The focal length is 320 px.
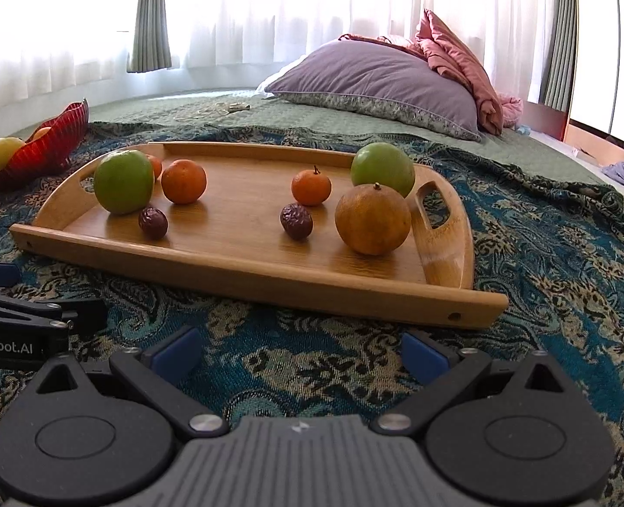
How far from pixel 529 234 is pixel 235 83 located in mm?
1639

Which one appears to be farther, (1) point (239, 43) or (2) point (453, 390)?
(1) point (239, 43)

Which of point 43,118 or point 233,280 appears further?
point 43,118

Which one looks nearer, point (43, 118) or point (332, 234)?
point (332, 234)

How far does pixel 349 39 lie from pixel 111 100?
48.97 inches

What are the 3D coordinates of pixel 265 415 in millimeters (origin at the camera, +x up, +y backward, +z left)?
(-67, -120, 19)

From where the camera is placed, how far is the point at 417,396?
66 millimetres

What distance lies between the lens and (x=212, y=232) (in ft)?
0.754

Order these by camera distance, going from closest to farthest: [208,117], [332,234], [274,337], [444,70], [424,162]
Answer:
[274,337]
[332,234]
[424,162]
[208,117]
[444,70]

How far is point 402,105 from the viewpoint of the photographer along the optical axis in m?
0.766

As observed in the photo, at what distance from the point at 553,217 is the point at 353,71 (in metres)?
0.724

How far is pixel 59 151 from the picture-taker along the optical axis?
1.110 ft

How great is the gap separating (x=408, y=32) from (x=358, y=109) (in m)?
0.800

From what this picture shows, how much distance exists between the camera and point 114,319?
0.156 meters

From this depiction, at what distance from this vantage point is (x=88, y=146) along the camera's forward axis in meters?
0.492

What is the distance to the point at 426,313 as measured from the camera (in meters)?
0.162

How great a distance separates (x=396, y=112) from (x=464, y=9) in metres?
1.024

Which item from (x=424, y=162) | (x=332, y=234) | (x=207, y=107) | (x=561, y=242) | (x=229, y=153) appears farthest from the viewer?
(x=207, y=107)

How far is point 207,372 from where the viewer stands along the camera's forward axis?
0.448 ft

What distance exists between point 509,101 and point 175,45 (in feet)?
5.465

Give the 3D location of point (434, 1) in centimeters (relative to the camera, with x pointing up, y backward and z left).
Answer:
(119.9, -110.9, -59.5)

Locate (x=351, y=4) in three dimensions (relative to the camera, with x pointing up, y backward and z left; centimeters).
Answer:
(118.7, -119.9, -19.9)

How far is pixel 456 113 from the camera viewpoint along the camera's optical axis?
727 millimetres
